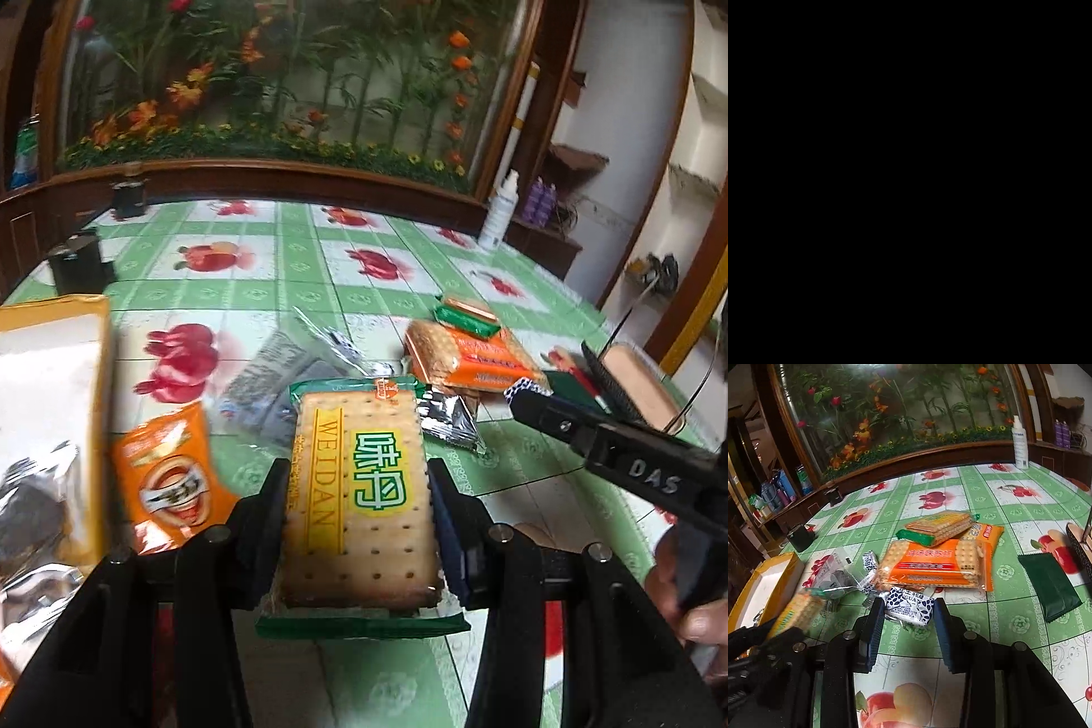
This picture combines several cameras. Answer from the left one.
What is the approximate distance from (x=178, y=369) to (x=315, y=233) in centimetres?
33.2

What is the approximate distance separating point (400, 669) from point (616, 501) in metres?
0.22

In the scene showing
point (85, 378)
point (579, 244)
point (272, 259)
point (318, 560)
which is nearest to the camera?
point (318, 560)

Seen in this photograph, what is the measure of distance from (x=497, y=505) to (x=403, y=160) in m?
1.39

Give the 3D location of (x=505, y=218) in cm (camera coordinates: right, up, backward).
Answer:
(27.9, 29.0, -60.0)

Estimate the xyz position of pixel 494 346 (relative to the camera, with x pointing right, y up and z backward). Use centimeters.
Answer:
(10.2, 1.4, -25.5)

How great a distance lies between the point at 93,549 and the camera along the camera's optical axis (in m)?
0.08

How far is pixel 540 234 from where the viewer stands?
1.34 meters

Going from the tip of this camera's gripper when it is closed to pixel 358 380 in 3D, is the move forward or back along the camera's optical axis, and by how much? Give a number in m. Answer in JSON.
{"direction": "forward", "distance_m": 0.020}

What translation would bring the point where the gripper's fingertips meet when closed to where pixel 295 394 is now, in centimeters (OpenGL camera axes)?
(-2.8, 2.7, -1.6)

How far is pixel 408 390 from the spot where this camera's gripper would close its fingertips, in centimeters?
3.8

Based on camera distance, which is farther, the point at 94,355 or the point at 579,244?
the point at 579,244

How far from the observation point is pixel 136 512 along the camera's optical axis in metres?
0.13

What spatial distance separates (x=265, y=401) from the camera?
0.575 ft

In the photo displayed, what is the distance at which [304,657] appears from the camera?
10.9cm

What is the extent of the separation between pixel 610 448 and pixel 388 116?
143.1 centimetres

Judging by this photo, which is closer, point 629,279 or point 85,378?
point 85,378

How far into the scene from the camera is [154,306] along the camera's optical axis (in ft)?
0.89

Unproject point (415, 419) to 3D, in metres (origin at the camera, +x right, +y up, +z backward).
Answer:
(0.019, -0.021, -0.130)

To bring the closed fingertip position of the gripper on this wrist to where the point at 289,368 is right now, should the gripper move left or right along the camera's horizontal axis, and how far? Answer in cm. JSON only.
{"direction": "left", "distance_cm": 3.9}

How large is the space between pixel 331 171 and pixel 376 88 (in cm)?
41.4

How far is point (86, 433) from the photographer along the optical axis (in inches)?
6.17

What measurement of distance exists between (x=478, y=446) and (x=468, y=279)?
0.31m

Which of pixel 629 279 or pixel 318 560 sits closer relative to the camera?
pixel 318 560

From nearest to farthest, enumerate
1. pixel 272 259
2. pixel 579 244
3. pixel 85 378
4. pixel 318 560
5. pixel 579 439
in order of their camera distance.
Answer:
pixel 318 560 < pixel 579 439 < pixel 85 378 < pixel 272 259 < pixel 579 244

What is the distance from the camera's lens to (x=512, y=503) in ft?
0.65

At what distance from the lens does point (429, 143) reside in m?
1.21
